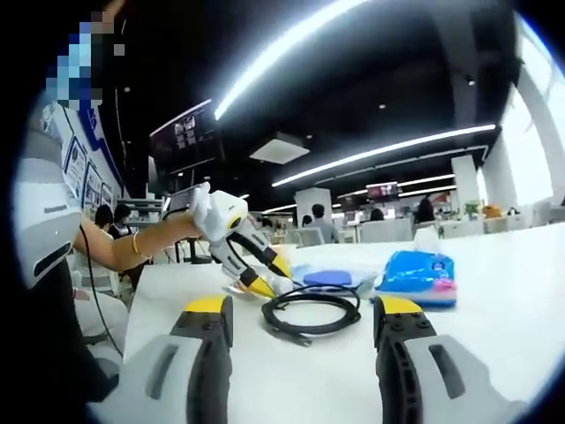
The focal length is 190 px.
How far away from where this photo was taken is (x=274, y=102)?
106.23 inches

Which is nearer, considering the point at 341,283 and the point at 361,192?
the point at 341,283

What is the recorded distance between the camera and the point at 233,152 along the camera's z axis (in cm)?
410.0

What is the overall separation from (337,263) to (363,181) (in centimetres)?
512.4

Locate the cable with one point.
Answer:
(310, 311)

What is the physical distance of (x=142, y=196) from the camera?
370.5 centimetres

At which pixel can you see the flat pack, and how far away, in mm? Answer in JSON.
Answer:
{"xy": [328, 277], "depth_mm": 373}

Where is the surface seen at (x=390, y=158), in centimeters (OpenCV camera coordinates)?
(253.7, -156.3, 462.2)

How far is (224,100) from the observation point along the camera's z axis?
82.07 inches

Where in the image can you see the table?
(495,353)

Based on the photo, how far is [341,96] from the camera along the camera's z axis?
2.626 metres

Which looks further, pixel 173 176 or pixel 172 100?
pixel 172 100

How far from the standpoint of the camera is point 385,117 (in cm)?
309.0

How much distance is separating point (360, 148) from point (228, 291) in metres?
4.677

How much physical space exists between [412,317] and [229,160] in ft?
16.357

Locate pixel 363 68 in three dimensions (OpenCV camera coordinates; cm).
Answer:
(91.2, -209.1, 196.0)

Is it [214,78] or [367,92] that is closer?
[214,78]

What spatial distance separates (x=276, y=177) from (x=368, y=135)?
2894mm

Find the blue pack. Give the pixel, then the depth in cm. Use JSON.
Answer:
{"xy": [419, 276], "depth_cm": 20.5}

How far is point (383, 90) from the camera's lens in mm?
2364

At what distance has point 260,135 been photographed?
3.610 meters
